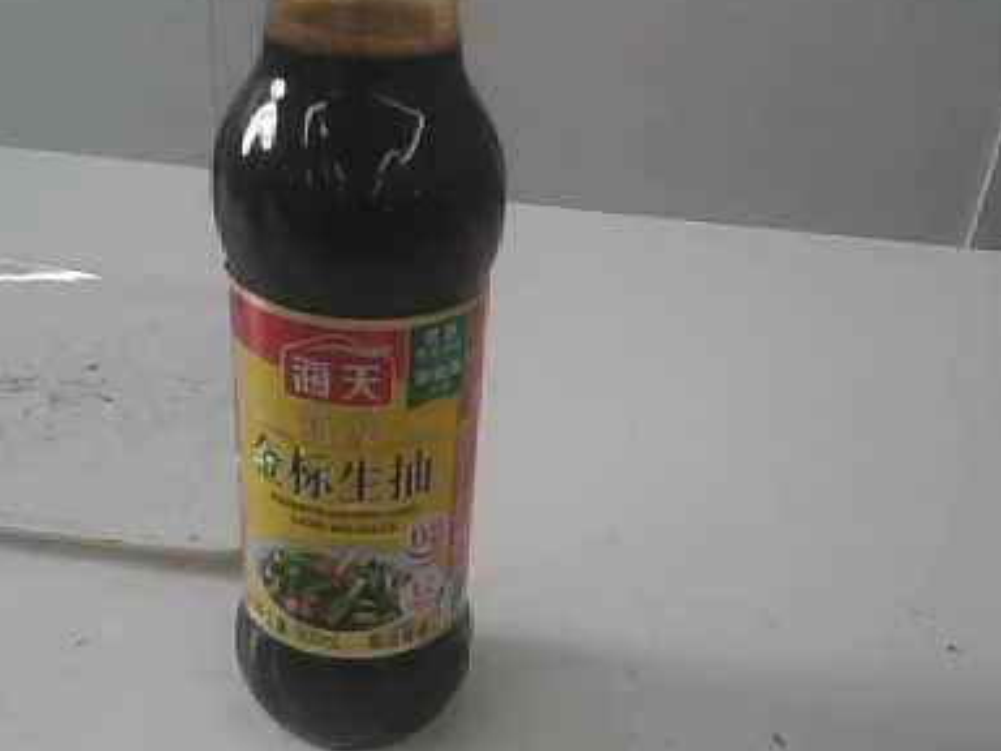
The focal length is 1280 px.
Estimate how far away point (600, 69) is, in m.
1.056
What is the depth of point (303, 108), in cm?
25.1
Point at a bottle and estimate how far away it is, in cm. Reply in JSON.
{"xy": [355, 157], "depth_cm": 25.0}
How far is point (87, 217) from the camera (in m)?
0.652
